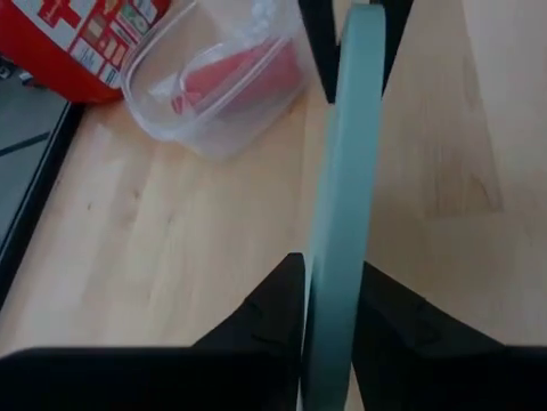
camera distance difference the surface at (492, 24) vs the surface at (367, 186): 185 mm
the surface at (60, 148) depth: 486 mm
distance camera to the surface at (187, 339): 267 mm
closer to camera (the surface at (494, 128) vs the surface at (274, 154)): The surface at (494, 128)
the surface at (14, 159) camera range: 2577 mm
